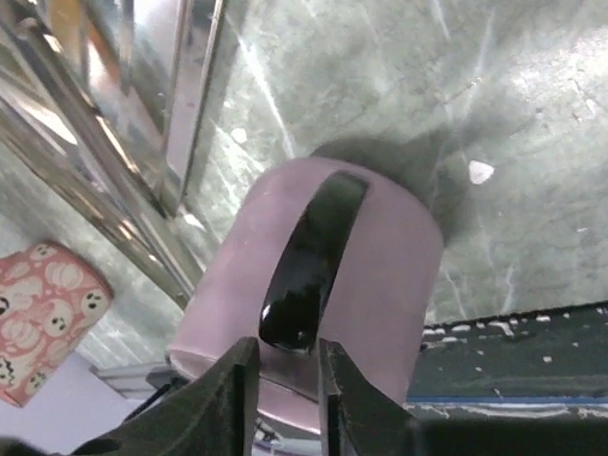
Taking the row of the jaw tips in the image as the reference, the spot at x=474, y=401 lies below it.
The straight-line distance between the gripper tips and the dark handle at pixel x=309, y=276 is 0.022 m.
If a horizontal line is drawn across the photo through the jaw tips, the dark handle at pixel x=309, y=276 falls above it.
